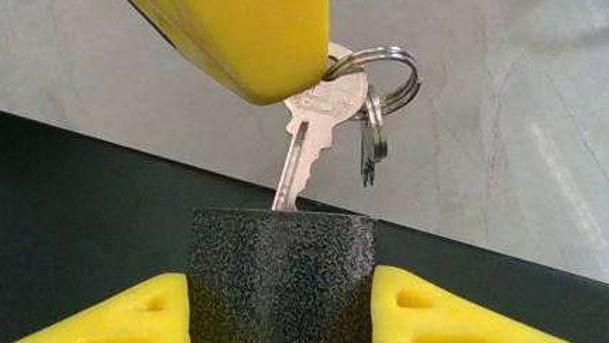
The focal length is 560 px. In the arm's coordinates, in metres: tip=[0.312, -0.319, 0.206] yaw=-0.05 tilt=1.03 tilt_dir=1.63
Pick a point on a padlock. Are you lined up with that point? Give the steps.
Padlock: at (279, 301)
Spot straight below the gripper: (281, 307)
Error right in the picture: about 0.001 m
Error up in the picture: about 0.000 m
Picture right, in the arm's axes = (cos(yaw), sin(yaw)) = (cos(-0.05), sin(-0.05)) = (0.999, -0.050)
Picture up, in the arm's axes = (-sin(yaw), cos(yaw)) = (0.050, 0.999)
Move = error right * picture right + error up * picture up = 0.001 * (0.999, -0.050) + 0.000 * (0.050, 0.999) = (0.001, 0.000) m
Goal = tip + move = (0.312, -0.319) + (0.001, 0.000) = (0.313, -0.319) m
Distance to move = sqrt(0.001^2 + 0.000^2) = 0.001 m
Lined up (within 0.02 m)? 0.001 < 0.02, so yes
